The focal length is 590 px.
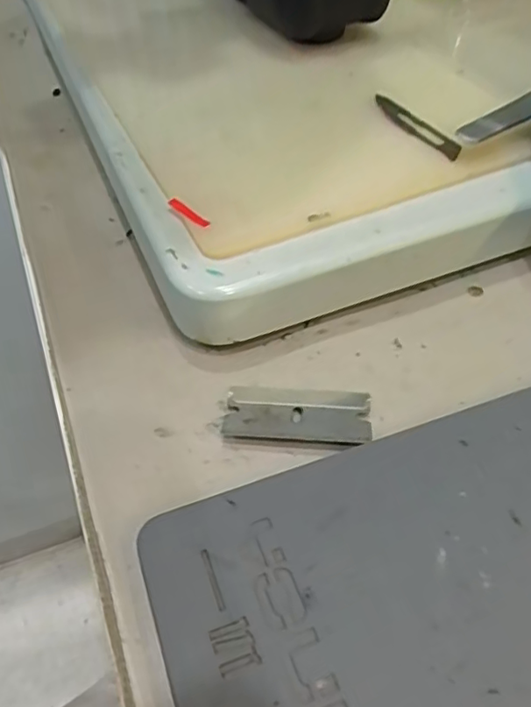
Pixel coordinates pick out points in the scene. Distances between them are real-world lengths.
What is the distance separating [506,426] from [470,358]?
0.088 ft

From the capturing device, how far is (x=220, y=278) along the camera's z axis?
16.3cm

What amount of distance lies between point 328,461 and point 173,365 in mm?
55

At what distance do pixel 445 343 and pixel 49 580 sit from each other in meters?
0.942

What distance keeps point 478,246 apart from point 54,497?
0.804 meters

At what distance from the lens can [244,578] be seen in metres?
0.127

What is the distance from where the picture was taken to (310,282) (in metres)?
0.168

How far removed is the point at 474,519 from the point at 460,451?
0.018m

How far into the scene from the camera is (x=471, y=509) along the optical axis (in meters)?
0.137

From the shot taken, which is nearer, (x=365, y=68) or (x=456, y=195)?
(x=456, y=195)

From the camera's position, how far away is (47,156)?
258 mm

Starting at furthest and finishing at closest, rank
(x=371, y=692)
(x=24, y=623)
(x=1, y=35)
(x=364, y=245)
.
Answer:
(x=24, y=623)
(x=1, y=35)
(x=364, y=245)
(x=371, y=692)

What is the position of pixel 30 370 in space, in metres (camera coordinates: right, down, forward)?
(-0.297, 0.022, 0.735)

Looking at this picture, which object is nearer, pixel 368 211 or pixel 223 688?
pixel 223 688

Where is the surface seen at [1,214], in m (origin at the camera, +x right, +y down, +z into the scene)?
(-0.238, -0.125, 0.532)

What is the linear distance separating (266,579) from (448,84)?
19.7 centimetres

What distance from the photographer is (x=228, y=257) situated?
0.168 m

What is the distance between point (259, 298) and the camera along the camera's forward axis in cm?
16.5

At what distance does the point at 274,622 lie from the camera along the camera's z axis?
0.121 meters

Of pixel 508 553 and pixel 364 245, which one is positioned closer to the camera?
pixel 508 553

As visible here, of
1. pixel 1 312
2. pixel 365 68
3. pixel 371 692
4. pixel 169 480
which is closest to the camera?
pixel 371 692

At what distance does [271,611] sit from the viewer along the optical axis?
0.122m

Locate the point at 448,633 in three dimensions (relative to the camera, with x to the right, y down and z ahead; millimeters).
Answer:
(37, 57, 119)
